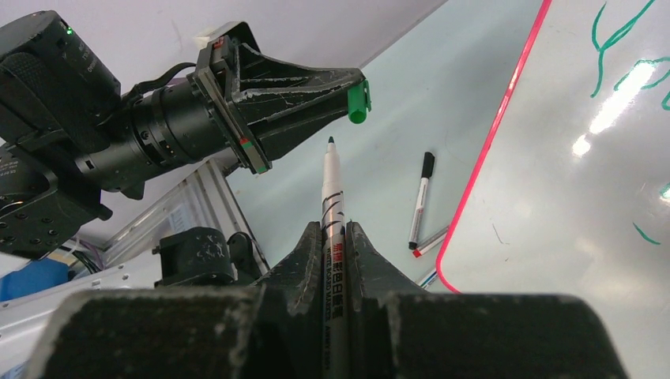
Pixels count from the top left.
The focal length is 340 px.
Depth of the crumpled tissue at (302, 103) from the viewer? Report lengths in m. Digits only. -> crumpled tissue not found
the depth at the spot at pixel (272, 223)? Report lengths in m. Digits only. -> 0.534
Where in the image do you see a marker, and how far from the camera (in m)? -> (333, 197), 0.147 m
